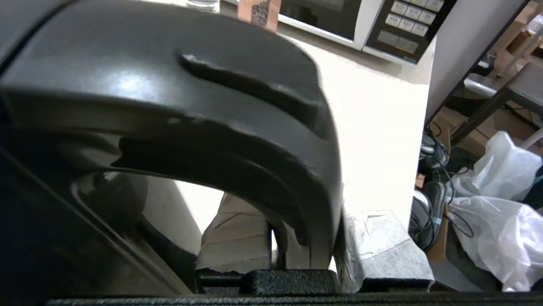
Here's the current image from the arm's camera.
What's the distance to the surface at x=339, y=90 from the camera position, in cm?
44.6 cm

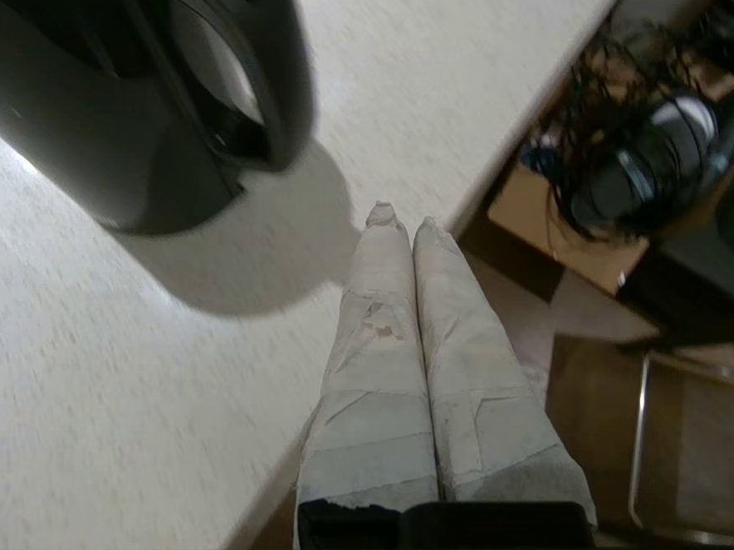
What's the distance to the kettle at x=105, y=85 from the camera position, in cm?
19.2 cm

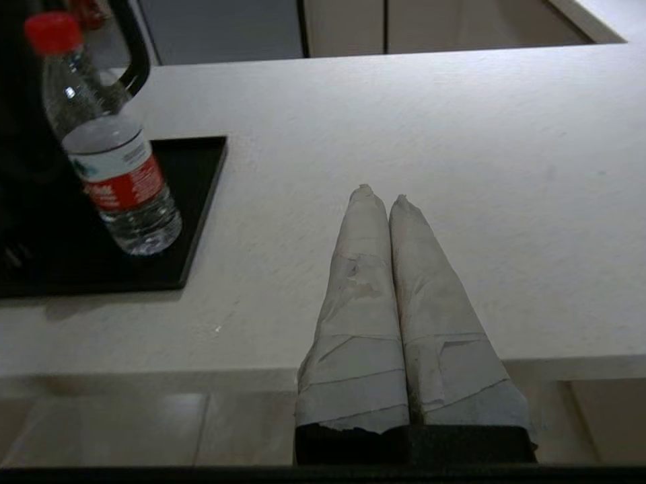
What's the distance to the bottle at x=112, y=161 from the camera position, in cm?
34.3 cm

